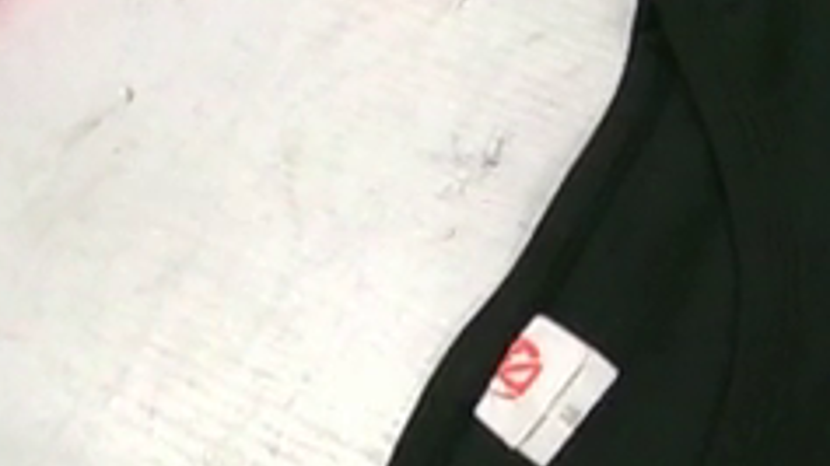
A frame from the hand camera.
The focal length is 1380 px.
<question>how wide would u say the small white label at pixel (548,383) is</question>
<answer>0.024m</answer>
